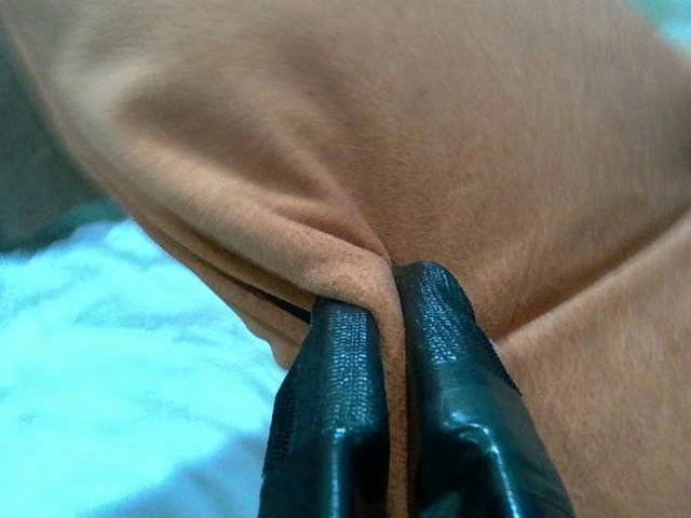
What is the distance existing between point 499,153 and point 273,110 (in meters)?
0.054

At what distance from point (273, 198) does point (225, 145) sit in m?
0.019

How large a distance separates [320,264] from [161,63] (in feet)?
0.215

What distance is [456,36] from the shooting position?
107 mm

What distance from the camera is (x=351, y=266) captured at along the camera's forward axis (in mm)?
77

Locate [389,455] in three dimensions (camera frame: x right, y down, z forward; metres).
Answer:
(0.006, 0.027, 0.060)

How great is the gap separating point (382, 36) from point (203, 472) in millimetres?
440

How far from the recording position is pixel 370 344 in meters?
0.066

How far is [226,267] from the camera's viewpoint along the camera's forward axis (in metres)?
0.095

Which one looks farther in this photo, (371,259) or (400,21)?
(400,21)

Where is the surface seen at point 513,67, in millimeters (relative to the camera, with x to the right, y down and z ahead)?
(41, -47, 107)

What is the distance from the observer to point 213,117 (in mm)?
99

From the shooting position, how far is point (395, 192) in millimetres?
101

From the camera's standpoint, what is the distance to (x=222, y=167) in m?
0.097

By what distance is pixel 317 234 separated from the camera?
0.273 ft

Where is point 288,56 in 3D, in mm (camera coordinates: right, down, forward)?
(-14, -48, 103)

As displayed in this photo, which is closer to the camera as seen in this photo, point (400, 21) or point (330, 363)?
point (330, 363)

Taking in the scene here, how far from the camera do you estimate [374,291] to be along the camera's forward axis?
72 millimetres

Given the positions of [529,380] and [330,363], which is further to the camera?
[529,380]

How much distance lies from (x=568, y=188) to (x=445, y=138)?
0.033 meters
